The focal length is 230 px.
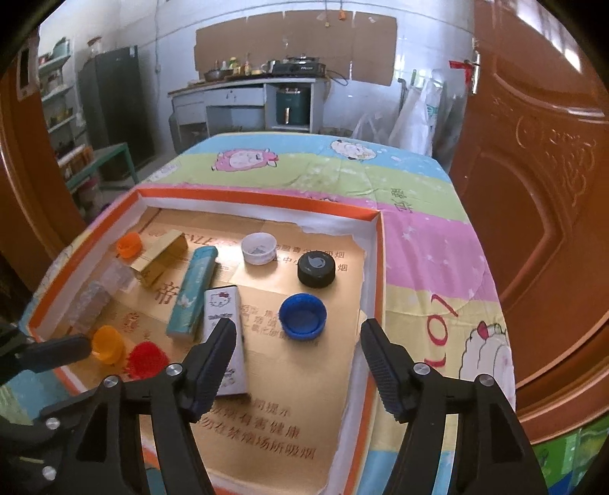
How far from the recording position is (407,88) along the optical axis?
1.330 meters

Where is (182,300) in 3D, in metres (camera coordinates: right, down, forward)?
(-0.085, 0.029, 0.153)

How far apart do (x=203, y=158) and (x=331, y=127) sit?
1.679 m

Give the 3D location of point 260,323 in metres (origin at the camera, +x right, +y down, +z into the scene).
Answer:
(-0.028, 0.043, 0.157)

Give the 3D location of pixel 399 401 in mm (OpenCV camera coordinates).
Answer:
(33, 47, 64)

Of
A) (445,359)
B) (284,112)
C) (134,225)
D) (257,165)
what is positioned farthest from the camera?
(284,112)

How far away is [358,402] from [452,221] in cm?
25.4

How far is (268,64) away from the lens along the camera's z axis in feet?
4.696

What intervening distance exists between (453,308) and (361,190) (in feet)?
0.622

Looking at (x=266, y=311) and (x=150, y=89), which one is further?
(x=150, y=89)

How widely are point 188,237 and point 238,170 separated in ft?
0.537

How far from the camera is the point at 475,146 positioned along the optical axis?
0.558m

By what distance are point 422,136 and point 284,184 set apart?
3.691ft

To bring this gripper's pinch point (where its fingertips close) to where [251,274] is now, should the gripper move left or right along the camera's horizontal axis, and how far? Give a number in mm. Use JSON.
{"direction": "left", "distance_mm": 40}

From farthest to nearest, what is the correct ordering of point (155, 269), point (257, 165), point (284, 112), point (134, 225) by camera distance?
point (284, 112), point (257, 165), point (134, 225), point (155, 269)

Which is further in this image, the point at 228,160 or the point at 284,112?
the point at 284,112

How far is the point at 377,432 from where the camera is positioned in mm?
108

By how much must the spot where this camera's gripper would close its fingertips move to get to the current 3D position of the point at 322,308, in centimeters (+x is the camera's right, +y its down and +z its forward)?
(1.3, -0.6, 1.9)

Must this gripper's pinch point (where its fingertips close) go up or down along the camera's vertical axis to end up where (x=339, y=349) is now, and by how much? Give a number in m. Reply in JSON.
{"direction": "down", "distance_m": 0.021}

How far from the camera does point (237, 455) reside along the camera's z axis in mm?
97

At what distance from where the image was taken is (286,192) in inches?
11.11

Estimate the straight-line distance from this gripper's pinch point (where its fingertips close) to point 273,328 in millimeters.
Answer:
33

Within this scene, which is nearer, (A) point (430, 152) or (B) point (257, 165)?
(B) point (257, 165)

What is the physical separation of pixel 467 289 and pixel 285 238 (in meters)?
0.183

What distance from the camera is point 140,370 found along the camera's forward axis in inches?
4.64

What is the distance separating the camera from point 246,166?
0.346 metres

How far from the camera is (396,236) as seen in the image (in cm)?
22.9
